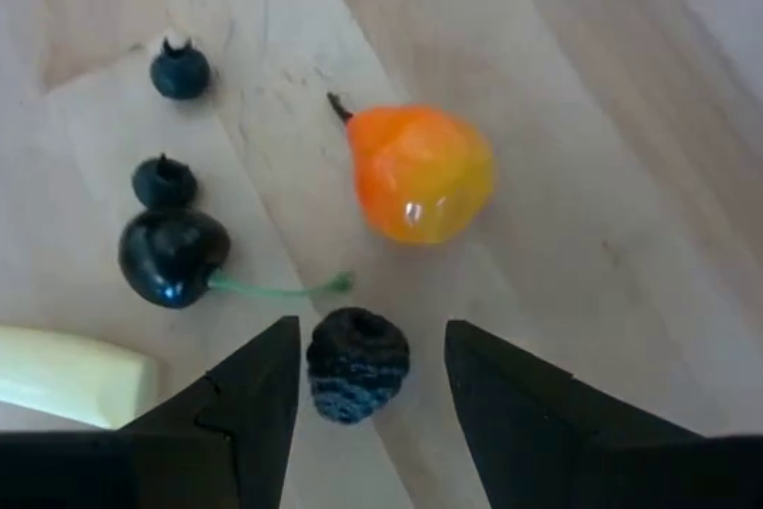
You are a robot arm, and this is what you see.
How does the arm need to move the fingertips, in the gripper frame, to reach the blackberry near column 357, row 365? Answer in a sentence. Shift 0.2 inches to the left, 0.0 inches down and 0.4 inches back.
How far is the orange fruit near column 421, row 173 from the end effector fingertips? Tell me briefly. 1.6 inches in a straight line.
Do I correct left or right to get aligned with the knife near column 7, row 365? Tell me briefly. Left, that's it.
